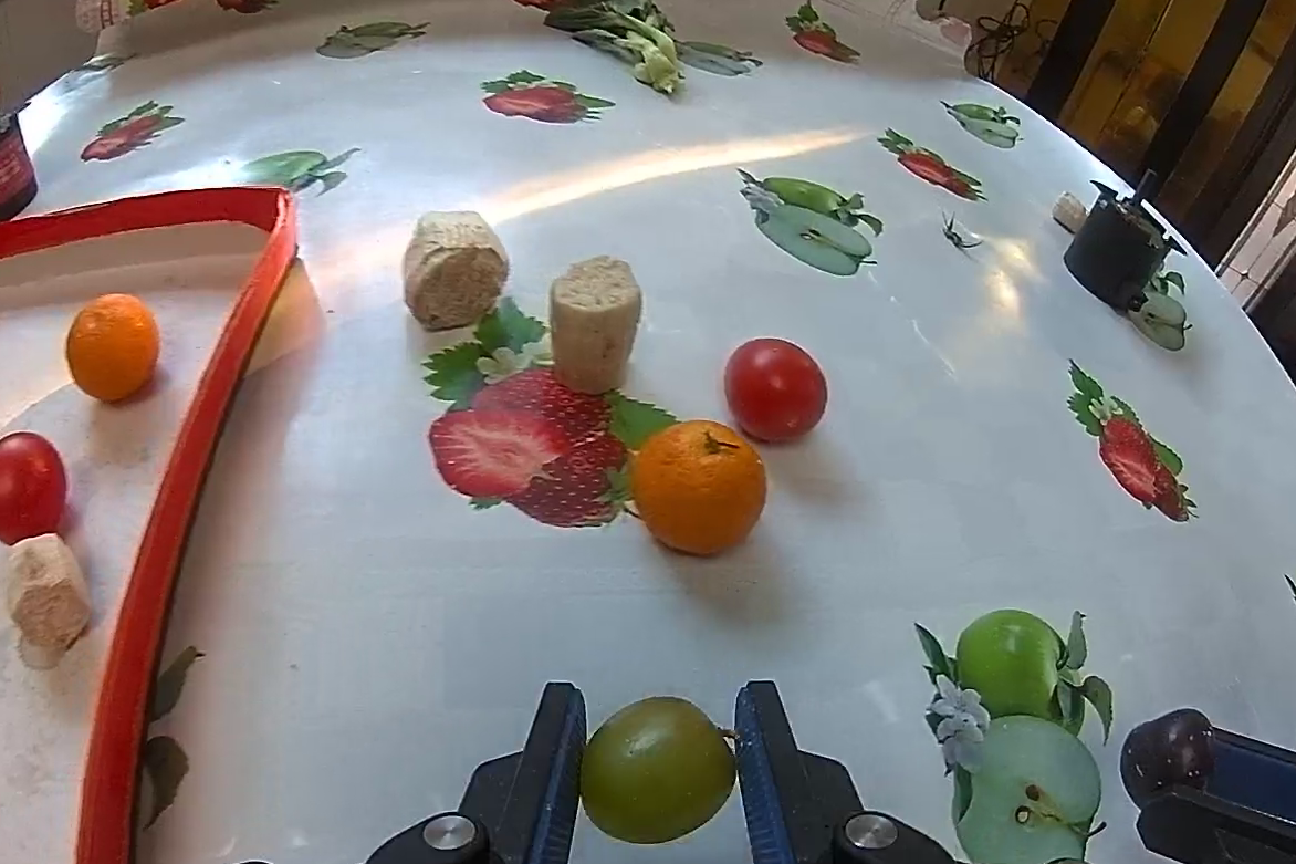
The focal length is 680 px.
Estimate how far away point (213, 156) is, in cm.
26.2
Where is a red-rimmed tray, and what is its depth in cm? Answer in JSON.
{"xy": [173, 488], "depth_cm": 13.6}
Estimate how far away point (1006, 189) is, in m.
0.41
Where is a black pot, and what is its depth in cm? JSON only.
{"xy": [1120, 241], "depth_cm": 31.8}
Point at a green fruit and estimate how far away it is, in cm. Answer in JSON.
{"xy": [656, 772], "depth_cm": 10.9}
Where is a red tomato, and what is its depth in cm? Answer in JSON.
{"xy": [775, 391], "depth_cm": 19.7}
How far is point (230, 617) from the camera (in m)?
0.15
